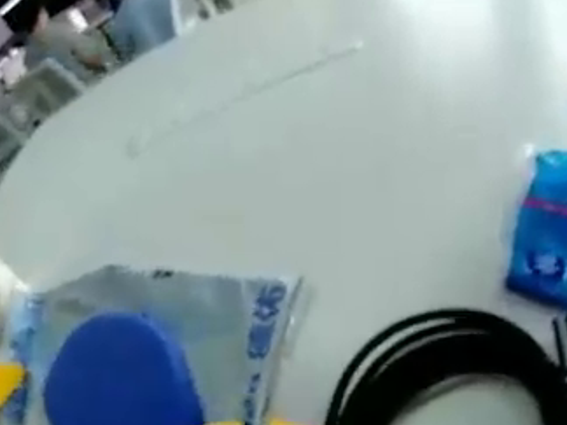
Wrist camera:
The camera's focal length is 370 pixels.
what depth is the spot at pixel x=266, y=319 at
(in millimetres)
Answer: 131 mm
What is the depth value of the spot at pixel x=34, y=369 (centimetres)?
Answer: 17.9 cm
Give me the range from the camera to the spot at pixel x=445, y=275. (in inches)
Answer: 6.8 in
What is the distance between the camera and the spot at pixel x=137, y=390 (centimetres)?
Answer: 13.5 cm
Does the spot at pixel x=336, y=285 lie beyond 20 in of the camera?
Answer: no
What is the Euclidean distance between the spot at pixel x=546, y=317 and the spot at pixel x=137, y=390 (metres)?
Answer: 0.188 m
